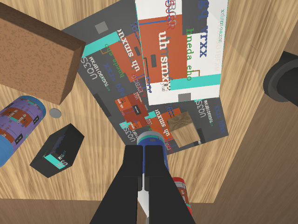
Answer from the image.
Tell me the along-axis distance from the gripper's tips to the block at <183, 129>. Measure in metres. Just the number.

0.21

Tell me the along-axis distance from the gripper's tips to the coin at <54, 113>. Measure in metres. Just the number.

0.25

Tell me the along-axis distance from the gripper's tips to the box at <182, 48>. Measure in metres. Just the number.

0.17

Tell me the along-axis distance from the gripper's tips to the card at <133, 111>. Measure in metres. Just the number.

0.25

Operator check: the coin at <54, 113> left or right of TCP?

left

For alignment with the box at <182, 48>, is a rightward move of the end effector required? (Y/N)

Y.

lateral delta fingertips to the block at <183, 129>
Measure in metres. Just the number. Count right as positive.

0.08

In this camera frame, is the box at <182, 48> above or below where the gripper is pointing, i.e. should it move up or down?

up

